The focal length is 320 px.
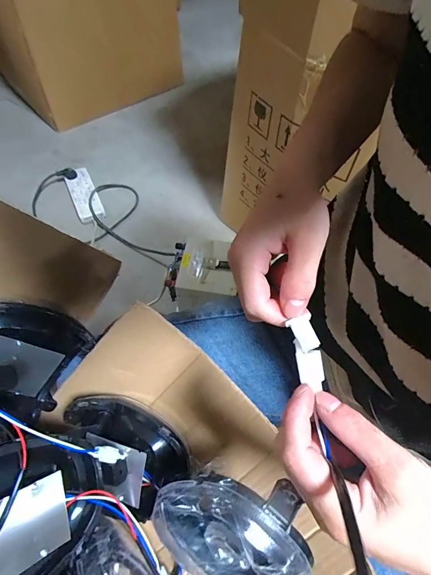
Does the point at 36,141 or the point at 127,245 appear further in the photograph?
the point at 36,141

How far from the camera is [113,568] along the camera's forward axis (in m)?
0.312

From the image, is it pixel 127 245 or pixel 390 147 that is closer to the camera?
pixel 390 147

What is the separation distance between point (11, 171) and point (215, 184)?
0.708 metres

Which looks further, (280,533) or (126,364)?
(126,364)

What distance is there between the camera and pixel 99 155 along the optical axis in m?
1.114

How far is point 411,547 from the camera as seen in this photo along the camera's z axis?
145 mm

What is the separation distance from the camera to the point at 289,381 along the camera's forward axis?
0.377m

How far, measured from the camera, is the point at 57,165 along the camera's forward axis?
114.6 cm

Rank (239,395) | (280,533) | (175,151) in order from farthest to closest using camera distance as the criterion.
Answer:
1. (175,151)
2. (239,395)
3. (280,533)

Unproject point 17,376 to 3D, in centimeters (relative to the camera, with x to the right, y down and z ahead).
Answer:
(-20.6, 9.3, 33.8)

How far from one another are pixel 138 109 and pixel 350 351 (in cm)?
134.7

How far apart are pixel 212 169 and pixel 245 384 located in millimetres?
905

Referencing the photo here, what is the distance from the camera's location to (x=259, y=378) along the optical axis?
378 mm

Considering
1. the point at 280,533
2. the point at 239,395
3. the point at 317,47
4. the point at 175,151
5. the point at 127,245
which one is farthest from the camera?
the point at 175,151

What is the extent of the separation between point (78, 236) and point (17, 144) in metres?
0.585

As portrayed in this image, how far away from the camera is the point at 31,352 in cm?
33.7

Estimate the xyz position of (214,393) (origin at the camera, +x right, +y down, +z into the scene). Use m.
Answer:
(-0.001, 0.117, 0.358)

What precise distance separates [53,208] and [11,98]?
65.6 cm

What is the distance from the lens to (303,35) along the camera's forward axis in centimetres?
63.1

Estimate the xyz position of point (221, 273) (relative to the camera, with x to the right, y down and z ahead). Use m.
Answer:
(0.013, -0.030, 0.713)

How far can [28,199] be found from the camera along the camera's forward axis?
1.159 m

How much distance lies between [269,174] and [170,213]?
0.402 metres
